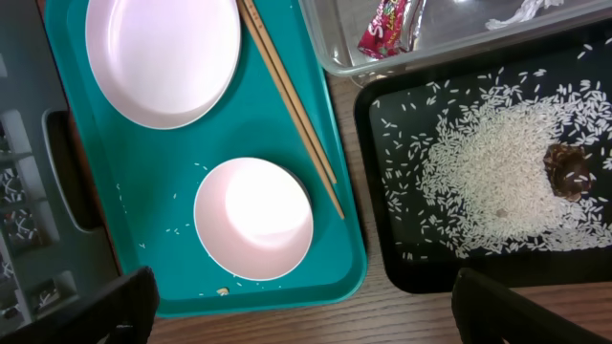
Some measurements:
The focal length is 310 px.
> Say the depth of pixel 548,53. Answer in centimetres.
Approximately 24.3 cm.
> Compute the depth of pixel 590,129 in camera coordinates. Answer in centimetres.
Approximately 24.4 cm.
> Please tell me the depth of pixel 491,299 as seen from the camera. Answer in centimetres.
Approximately 7.6 cm.
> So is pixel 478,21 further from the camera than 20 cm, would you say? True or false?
True.
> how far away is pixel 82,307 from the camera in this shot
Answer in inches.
Approximately 2.6 in.
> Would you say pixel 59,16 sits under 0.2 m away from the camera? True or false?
False.
